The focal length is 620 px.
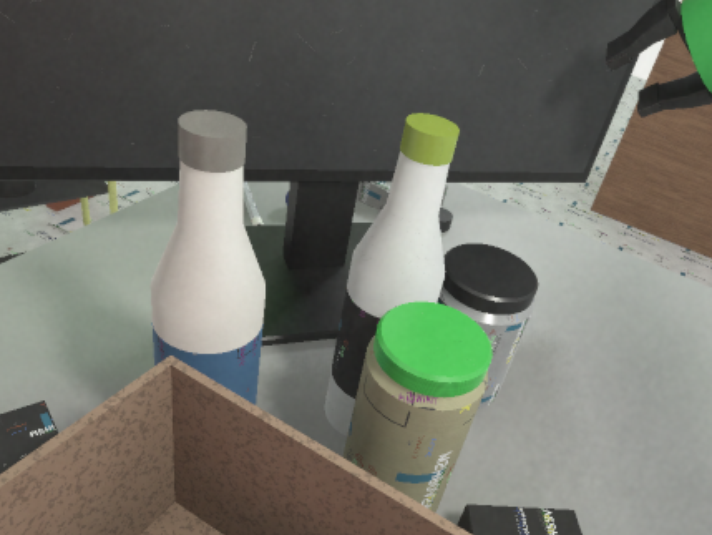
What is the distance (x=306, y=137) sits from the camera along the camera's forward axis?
49.8 cm

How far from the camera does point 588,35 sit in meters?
0.52

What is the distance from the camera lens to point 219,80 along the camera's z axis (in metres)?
0.45

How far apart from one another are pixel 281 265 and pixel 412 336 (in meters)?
0.28

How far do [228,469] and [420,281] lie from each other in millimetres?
150

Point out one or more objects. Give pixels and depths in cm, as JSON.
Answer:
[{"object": "monitor", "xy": [276, 42], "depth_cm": 44.9}, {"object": "jar", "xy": [419, 397], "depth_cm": 31.4}]

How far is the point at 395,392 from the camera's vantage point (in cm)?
31.7

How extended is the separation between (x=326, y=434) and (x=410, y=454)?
12.3 centimetres

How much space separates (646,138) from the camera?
2.11m

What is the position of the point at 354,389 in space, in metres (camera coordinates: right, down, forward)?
(-0.001, 0.084, 0.418)

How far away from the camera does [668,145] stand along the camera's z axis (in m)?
2.08

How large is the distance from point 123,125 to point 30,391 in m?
0.20

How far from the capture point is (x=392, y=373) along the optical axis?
12.43 inches

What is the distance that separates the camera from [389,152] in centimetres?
53.0

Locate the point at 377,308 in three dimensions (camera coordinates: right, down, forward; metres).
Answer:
(0.014, 0.025, 0.376)
